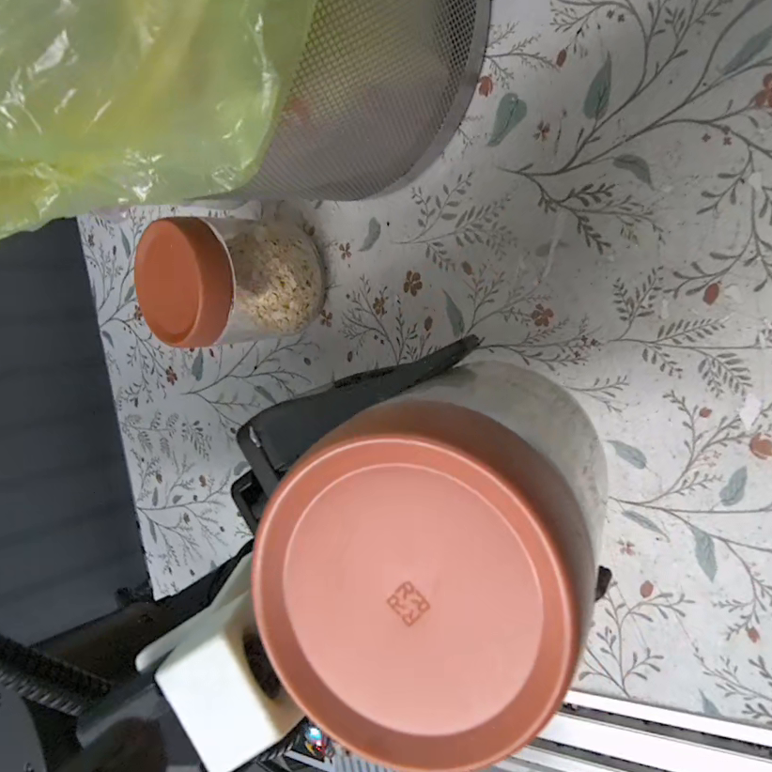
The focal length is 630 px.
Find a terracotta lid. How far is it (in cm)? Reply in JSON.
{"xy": [420, 546], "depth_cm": 14.2}
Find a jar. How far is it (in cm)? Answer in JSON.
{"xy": [225, 272], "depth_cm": 42.0}
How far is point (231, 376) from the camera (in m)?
0.587
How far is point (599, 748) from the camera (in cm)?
42.8
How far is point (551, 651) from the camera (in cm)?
13.6
